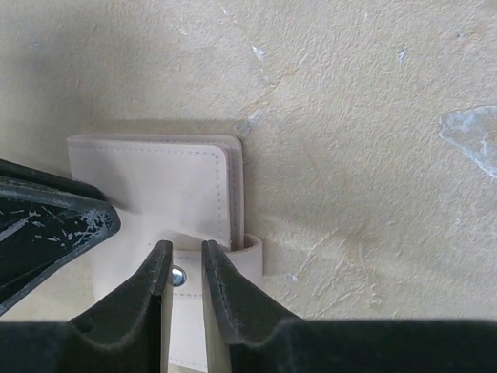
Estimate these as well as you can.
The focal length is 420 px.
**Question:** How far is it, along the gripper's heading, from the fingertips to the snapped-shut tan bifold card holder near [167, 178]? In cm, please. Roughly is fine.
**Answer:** 3 centimeters

